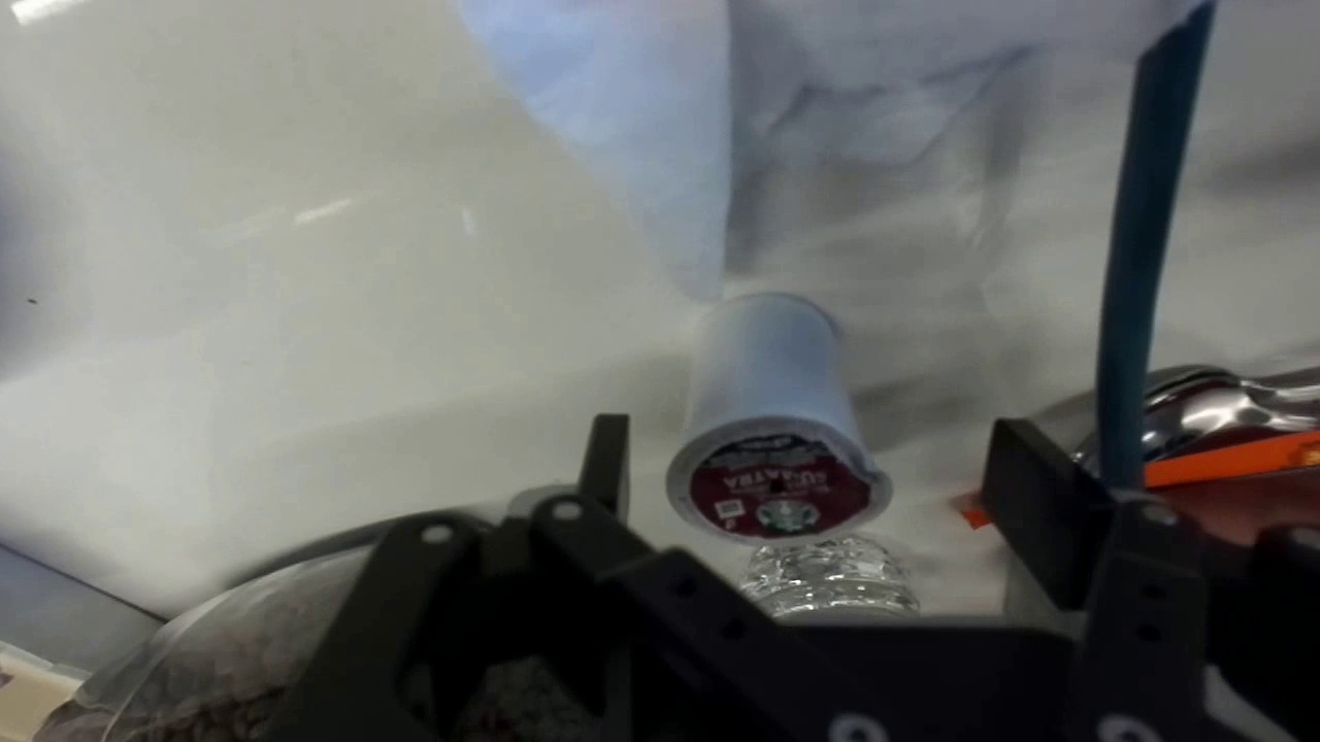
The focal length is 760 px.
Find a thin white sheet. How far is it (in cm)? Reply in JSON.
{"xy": [629, 114], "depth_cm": 13.8}
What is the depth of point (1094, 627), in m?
0.086
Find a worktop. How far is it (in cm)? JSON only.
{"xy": [340, 310], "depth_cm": 19.5}
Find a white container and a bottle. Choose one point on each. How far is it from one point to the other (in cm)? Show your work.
White container: pixel (768, 372), depth ≈ 17.0 cm
Bottle: pixel (830, 571), depth ≈ 27.8 cm
Offset in the image plane ≈ 8.2 cm
Depth offset = 27.8 - 17.0 = 10.8 cm
Total distance = sqrt(offset in the image plane^2 + depth offset^2) = sqrt(8.2^2 + 10.8^2) = 13.6 cm
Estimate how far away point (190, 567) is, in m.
0.287
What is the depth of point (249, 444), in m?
0.235
